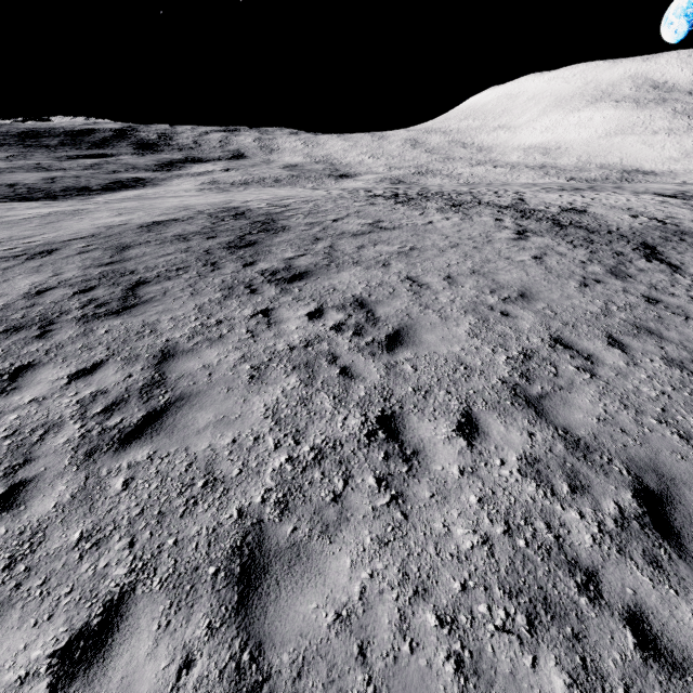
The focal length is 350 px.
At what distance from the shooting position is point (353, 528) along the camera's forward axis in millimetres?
3281

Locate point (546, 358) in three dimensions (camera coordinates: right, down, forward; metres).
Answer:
(3.43, 0.21, 5.95)

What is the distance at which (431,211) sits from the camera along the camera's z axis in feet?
65.4

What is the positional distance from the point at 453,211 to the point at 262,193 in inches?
804

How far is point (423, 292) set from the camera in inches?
335

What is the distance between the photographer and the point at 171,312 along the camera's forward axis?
293 inches

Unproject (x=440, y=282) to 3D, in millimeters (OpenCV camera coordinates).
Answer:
(2486, -1710, 9195)

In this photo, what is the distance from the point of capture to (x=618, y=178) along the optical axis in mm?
73875

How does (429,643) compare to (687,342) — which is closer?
(429,643)

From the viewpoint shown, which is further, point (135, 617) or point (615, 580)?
point (615, 580)

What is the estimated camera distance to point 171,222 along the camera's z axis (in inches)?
636

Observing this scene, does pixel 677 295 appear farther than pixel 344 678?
Yes

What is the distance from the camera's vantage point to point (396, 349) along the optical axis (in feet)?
20.2

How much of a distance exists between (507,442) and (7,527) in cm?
529

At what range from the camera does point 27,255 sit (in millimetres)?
11047

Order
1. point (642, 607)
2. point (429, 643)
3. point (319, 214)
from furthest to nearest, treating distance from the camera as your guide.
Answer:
1. point (319, 214)
2. point (642, 607)
3. point (429, 643)

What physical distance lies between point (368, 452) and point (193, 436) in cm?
217

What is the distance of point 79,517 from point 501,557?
3.98 metres

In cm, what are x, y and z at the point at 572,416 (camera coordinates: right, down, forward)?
(305, 94, 469)

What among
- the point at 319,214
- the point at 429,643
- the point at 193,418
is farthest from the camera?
the point at 319,214

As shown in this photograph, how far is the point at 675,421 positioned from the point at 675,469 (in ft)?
3.37

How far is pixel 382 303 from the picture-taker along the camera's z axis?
7910 mm

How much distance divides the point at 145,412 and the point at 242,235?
1071cm
